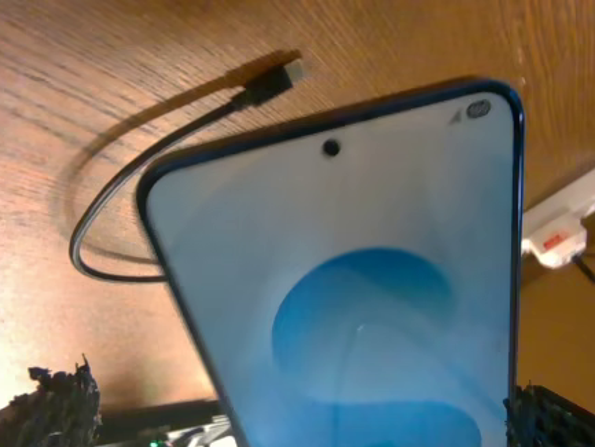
**Question:** How far above or below the gripper's pointing line does the phone located at column 331, row 220 sit in the in-hand camera? Use a full sentence.
**Answer:** Viewed through the wrist-mounted camera, the phone located at column 331, row 220 is displaced vertically from the gripper's boresight by 3.9 cm up.

**Question:** Is the white adapter located at column 554, row 233 on the gripper's right or left side? Use a full sentence.
**Answer:** In this image, the white adapter located at column 554, row 233 sits on the gripper's right.

**Question:** Along the line the hand is pointing, how far ahead of the fingertips does the white adapter located at column 554, row 233 lie? Use a full sentence.
**Answer:** The fingertips would draw level with the white adapter located at column 554, row 233 after a forward move of 33.2 cm.

